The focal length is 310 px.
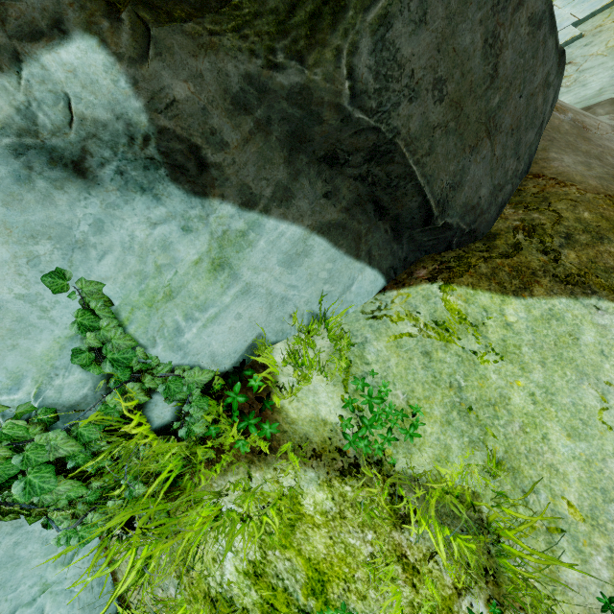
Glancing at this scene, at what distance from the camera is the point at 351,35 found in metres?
1.54

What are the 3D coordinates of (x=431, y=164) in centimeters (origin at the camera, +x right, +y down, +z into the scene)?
(87, -99, 214)

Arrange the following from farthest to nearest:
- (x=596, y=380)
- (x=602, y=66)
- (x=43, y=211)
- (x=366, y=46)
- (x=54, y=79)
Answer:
(x=602, y=66) > (x=596, y=380) > (x=43, y=211) > (x=366, y=46) > (x=54, y=79)

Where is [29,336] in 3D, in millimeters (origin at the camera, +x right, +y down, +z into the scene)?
(-1603, 169, 1771)

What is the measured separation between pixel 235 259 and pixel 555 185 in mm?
3445

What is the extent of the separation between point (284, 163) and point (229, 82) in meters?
0.52

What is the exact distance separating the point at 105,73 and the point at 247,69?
2.17 feet

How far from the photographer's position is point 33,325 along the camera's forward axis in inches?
70.1

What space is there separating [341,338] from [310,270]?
0.59 metres

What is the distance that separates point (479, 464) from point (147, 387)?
229cm

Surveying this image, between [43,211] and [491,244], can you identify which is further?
[491,244]

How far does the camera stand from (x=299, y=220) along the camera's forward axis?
6.99 feet

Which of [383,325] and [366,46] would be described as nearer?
[366,46]

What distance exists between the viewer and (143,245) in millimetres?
2031

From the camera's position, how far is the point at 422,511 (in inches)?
83.6

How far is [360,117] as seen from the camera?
68.8 inches

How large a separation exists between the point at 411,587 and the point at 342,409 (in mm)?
1208

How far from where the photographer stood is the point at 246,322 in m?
2.31

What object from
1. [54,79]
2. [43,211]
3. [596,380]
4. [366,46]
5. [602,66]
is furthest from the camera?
[602,66]

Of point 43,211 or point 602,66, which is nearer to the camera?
point 43,211

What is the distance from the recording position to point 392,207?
7.93 feet

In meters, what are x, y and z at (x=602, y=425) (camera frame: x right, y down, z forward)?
(2.01, 0.81, 2.09)

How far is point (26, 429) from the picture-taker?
5.44 feet
